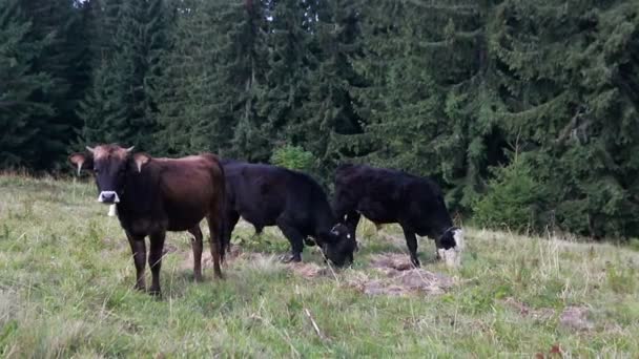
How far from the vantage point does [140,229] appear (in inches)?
288

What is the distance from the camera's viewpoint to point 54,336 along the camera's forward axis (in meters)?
4.48

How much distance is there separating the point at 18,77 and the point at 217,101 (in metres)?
11.3

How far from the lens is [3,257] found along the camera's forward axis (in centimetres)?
761

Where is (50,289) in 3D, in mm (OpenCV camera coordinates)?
(-2361, 966, 6156)

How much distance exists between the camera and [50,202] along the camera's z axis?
1619 cm

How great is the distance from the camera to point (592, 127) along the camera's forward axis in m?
22.3

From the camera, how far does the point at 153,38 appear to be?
137 ft

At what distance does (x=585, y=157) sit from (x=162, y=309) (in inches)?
711

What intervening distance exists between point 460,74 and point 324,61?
26.0ft

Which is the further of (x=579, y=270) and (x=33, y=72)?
(x=33, y=72)

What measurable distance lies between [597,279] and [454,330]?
3.37 meters

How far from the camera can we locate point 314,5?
35344 millimetres

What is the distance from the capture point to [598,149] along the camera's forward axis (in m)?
21.3

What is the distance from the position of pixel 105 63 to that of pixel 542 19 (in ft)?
85.8

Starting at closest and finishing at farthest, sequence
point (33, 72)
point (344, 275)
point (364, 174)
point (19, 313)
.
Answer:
1. point (19, 313)
2. point (344, 275)
3. point (364, 174)
4. point (33, 72)

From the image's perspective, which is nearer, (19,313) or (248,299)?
(19,313)

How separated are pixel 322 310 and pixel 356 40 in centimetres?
2846

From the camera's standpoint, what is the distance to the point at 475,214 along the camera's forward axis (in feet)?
70.7

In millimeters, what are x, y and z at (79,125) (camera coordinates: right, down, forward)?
(-14618, -3295, 42625)

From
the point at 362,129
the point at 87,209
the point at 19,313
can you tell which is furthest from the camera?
the point at 362,129

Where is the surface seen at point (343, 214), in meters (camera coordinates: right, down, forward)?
(0.39, 0.59, 11.66)

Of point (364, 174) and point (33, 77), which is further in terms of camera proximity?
point (33, 77)
